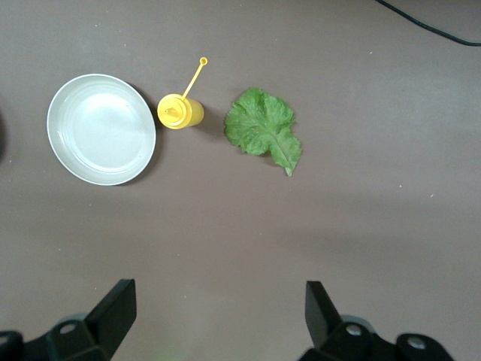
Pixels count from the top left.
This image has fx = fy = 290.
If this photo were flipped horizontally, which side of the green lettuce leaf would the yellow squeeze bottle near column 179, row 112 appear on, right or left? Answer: right
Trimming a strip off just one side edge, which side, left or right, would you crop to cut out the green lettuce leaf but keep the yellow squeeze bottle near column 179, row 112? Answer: right
